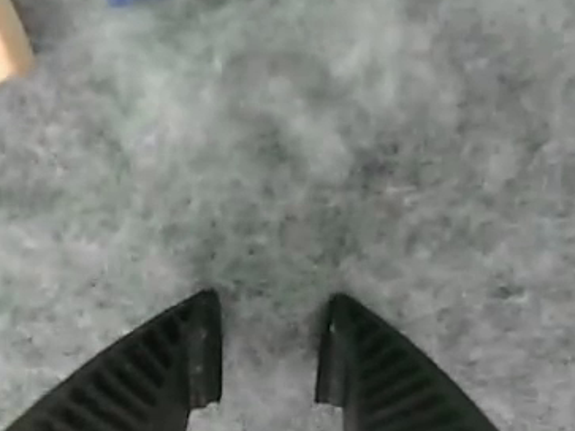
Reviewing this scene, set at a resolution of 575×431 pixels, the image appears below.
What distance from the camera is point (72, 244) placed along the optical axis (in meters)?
0.117

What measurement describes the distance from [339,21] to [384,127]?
18 millimetres

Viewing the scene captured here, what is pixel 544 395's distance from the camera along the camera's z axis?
0.424 feet

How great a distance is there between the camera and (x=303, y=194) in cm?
11.5

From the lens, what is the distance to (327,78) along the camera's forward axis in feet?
0.356

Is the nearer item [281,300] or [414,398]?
[414,398]

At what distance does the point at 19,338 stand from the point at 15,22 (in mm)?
54

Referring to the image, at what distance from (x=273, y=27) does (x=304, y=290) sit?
4.4 centimetres

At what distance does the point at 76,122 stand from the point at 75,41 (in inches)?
0.49

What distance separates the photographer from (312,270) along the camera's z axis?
11.9cm

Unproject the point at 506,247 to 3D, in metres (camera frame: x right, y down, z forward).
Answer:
(0.036, 0.005, 0.119)

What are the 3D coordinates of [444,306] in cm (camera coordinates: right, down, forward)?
(2.7, 1.6, 12.3)

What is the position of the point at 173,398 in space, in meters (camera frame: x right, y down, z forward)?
(-0.016, 0.026, 0.103)

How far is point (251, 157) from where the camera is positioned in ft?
0.369

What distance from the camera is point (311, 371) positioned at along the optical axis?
127 mm

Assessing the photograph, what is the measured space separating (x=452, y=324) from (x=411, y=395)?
2.6 cm

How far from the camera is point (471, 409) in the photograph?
0.097 m

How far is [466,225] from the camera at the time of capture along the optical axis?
118 mm
